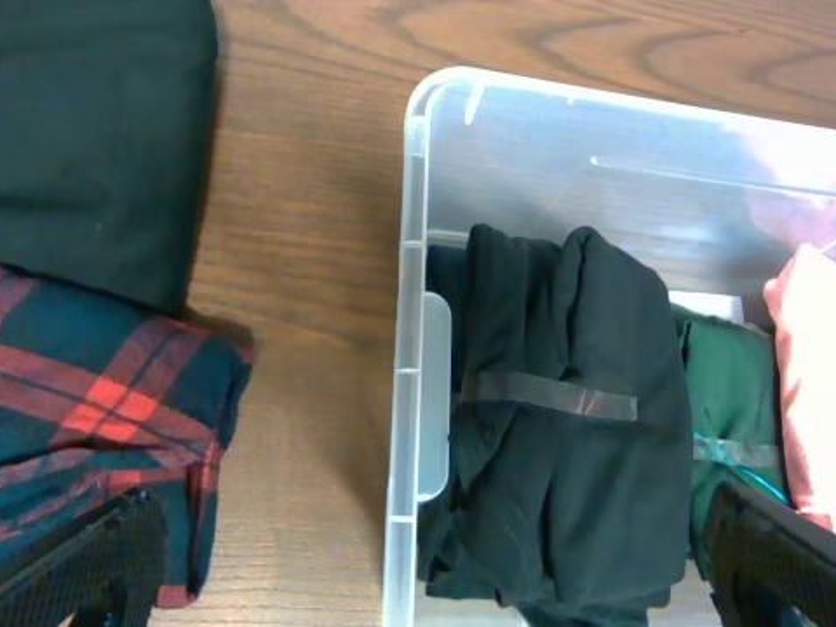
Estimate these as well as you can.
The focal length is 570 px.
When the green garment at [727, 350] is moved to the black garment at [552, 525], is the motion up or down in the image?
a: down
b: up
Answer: a
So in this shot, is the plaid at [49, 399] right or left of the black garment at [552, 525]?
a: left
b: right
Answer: a
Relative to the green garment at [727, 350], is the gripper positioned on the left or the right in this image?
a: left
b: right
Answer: a
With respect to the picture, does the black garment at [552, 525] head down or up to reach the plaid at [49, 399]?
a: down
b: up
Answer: b
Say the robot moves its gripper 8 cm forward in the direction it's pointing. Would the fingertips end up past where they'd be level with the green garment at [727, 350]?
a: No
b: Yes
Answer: a
